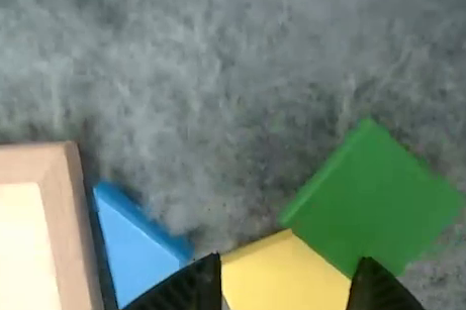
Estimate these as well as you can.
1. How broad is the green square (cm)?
3.7
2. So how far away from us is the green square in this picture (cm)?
12.5
